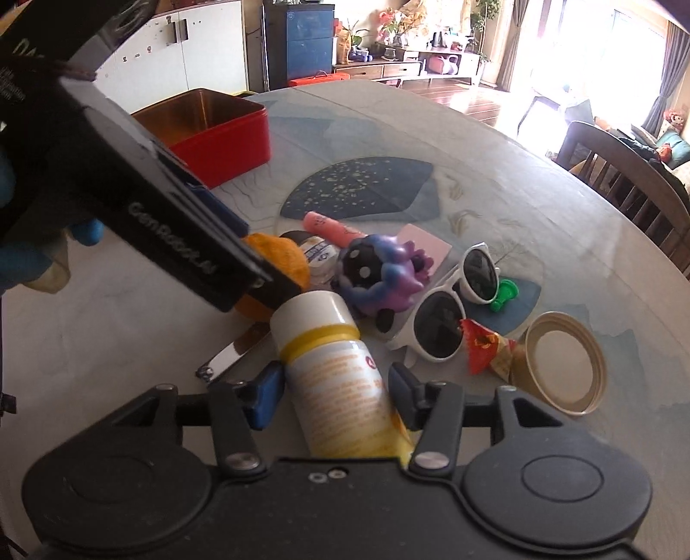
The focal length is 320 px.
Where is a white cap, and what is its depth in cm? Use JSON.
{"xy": [307, 312], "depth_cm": 13.8}
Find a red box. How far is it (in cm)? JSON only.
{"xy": [216, 133], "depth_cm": 26.1}
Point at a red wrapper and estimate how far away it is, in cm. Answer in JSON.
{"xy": [490, 349], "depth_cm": 17.4}
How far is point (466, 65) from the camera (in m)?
3.012
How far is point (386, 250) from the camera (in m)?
0.184
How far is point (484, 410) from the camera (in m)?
0.085
